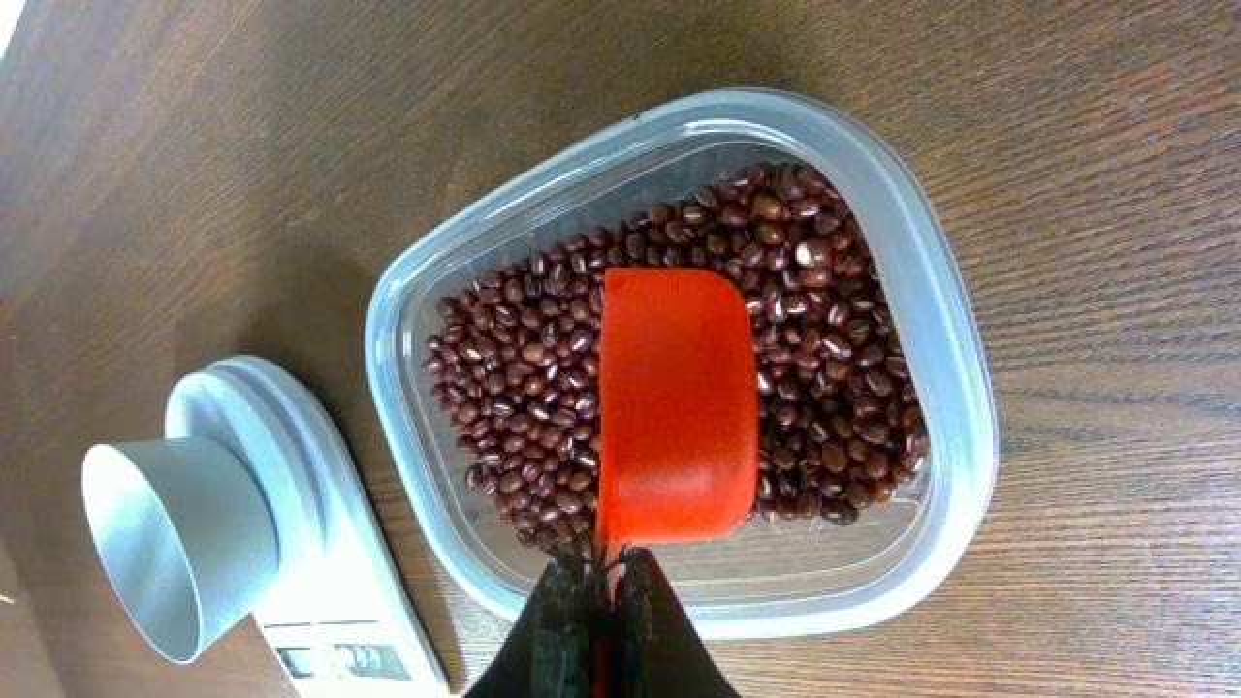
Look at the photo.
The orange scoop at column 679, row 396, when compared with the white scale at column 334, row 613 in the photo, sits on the right.
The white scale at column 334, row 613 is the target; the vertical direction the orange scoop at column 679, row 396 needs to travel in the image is down.
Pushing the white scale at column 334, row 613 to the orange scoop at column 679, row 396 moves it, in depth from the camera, closer
